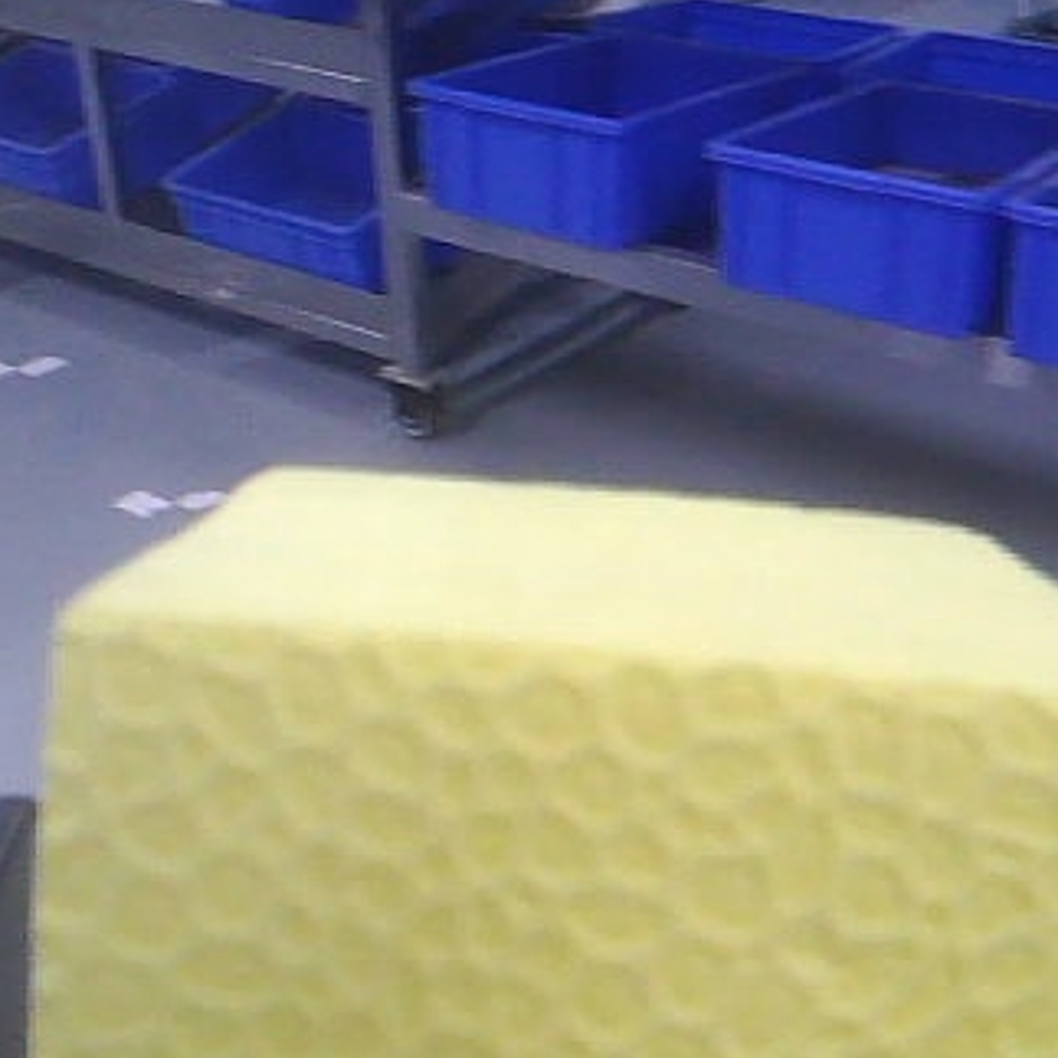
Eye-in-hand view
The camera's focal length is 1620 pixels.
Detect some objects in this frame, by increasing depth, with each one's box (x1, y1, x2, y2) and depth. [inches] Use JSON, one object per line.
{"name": "blue plastic bin", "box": [413, 36, 832, 249], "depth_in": 74.9}
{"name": "blue plastic bin", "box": [593, 0, 897, 66], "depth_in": 95.3}
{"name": "blue plastic bin", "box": [167, 102, 383, 292], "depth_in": 104.2}

